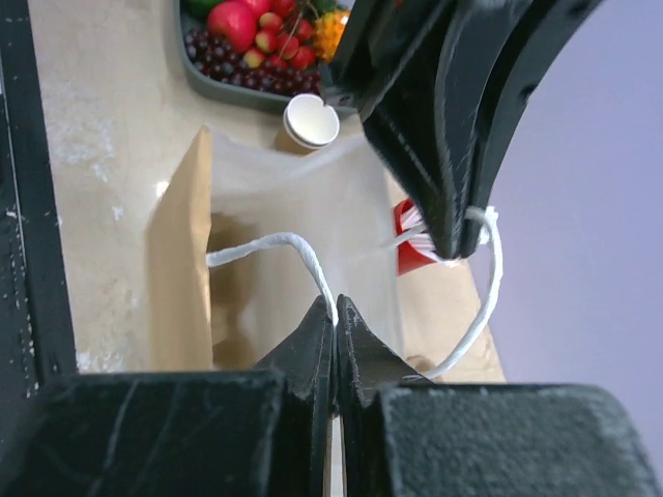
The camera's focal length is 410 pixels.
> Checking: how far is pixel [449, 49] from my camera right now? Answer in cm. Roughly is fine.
12 cm, roughly.
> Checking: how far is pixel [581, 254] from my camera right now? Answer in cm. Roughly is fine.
66 cm, roughly.
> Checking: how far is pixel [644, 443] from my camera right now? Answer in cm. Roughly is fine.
62 cm, roughly.
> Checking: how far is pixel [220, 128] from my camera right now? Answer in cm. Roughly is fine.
67 cm, roughly.
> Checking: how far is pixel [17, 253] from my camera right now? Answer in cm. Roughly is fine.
49 cm, roughly.
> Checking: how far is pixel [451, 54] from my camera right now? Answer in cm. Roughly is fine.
12 cm, roughly.
